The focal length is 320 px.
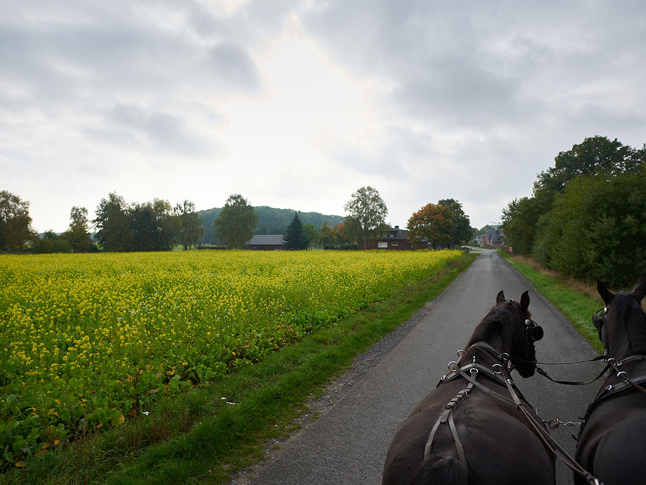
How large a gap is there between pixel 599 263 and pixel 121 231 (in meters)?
74.1

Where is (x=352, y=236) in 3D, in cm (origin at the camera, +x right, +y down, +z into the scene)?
(686, -130, 7470)

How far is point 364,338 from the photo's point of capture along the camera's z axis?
839 cm

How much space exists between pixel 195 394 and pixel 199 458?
1.36 m

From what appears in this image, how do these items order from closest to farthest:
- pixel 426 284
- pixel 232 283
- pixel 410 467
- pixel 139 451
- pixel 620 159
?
pixel 410 467, pixel 139 451, pixel 232 283, pixel 426 284, pixel 620 159

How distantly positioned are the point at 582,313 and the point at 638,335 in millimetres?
10135

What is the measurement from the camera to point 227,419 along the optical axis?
4.33 meters

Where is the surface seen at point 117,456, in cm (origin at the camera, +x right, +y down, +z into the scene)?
(-233, 243, 368)

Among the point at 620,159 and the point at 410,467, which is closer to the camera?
the point at 410,467

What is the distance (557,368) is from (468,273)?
21.3 metres

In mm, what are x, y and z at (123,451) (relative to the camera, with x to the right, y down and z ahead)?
(-2306, 2420, 3754)

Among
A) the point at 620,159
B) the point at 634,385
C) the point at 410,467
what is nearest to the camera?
the point at 410,467

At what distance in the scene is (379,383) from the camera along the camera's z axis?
19.3ft

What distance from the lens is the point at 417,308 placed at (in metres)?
12.6

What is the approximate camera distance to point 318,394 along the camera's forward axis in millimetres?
5483

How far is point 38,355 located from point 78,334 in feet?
4.11

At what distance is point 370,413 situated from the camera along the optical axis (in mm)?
4777

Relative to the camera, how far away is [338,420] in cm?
463

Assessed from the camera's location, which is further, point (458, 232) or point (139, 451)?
point (458, 232)

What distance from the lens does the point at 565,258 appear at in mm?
17109

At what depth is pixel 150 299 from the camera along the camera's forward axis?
1107cm

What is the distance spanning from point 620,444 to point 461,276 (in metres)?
24.1

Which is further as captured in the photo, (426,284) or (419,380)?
(426,284)
